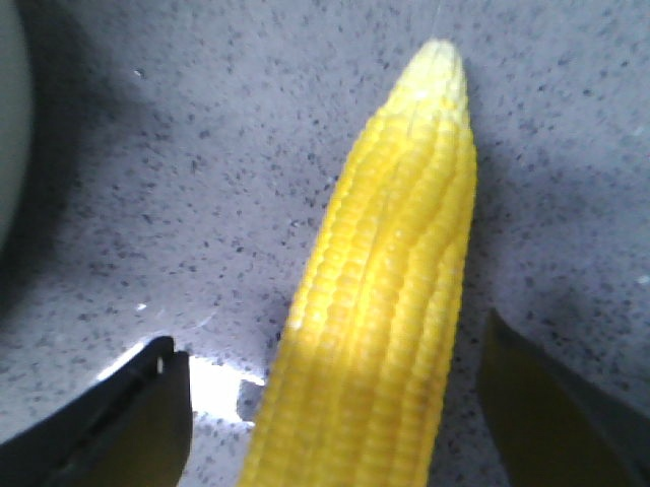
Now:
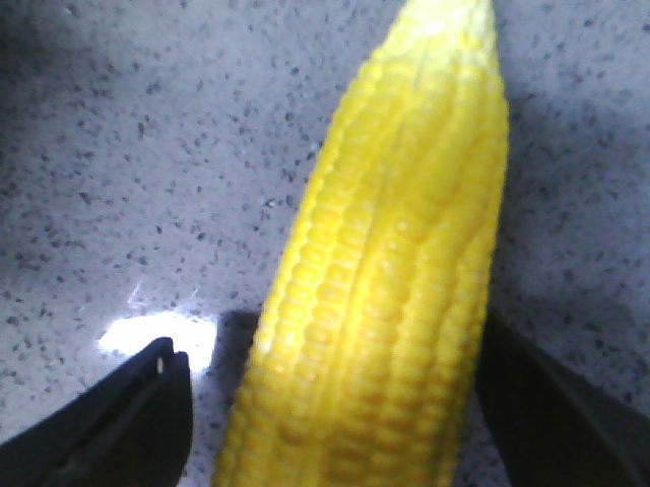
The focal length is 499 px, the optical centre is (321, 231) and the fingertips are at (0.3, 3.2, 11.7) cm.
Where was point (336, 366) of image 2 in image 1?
[350, 333]
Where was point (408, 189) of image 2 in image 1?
[403, 207]
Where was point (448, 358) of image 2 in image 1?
[431, 330]
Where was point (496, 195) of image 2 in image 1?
[467, 214]
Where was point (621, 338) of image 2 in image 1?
[571, 331]
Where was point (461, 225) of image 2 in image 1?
[441, 234]
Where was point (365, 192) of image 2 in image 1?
[371, 210]
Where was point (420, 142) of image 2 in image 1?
[412, 175]
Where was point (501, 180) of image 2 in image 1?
[471, 203]
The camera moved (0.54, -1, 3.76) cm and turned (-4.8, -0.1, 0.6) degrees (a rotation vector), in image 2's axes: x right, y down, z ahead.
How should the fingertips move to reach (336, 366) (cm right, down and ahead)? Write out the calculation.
In image 1: (350, 333)
Lens distortion: small
Corrected for the turn = (350, 333) rotated by (4.8, 0.1, -0.6) degrees = (351, 290)
Shift in y = 290 - 366 = -76 px
Pixels from centre = 290 - 231 = 59 px
Depth = (focal length × move down - pixels from centre × move ahead) / shift = (499 × (-1) - 59 × 3.76) / (-76) = (-499 - 221.84) / (-76) = -720.84 / (-76) = 9.5 cm
Right of the camera = (x - centre x) × depth / focal length = (336 - 321) × 9.5 / 499 = 0.3 cm
Down from the camera = (y - centre y) × depth / focal length = (366 - 231) × 9.5 / 499 = 2.6 cm
From the fingertips = (right, down, depth) - fingertips = (0.3, 2.6, 9.5) - (0.3, 3.2, 11.7) = (0.0, -0.6, -2.2) cm
Would the fingertips close on that exact spot? maybe
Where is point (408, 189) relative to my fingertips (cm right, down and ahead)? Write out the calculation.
In image 1: (403, 207)
Lens distortion: small
Corrected for the turn = (403, 207) rotated by (4.8, 0.1, -0.6) degrees = (404, 164)
Shift in y = 164 - 189 = -25 px
Pixels from centre = 164 - 231 = -67 px
Depth = (focal length × move down - pixels from centre × move ahead) / shift = (499 × (-1) - (-67) × 3.76) / (-25) = (-499 - (-251.92)) / (-25) = -247.08 / (-25) = 9.9 cm
Right of the camera = (x - centre x) × depth / focal length = (408 - 321) × 9.9 / 499 = 1.7 cm
Down from the camera = (y - centre y) × depth / focal length = (189 - 231) × 9.9 / 499 = -0.8 cm
From the fingertips = (right, down, depth) - fingertips = (1.7, -0.8, 9.9) - (0.3, 3.2, 11.7) = (1.4, -4.0, -1.8) cm
Would the fingertips close on that exact spot? no
